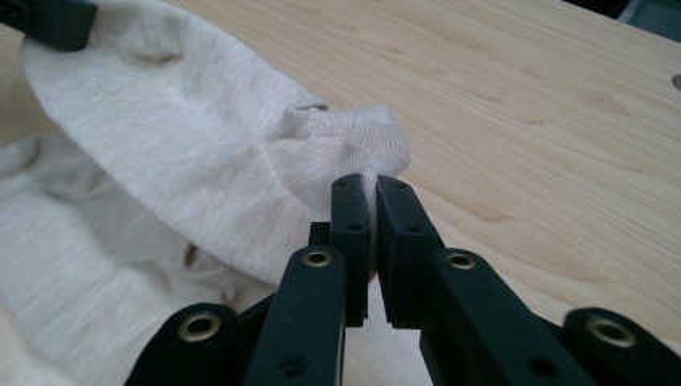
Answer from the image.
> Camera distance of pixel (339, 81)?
250 millimetres
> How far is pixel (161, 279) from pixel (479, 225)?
150 millimetres
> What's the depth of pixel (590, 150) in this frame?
229 millimetres
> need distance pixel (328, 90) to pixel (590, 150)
179 millimetres
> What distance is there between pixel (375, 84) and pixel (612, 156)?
165 millimetres
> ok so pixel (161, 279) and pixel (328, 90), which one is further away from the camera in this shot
pixel (328, 90)
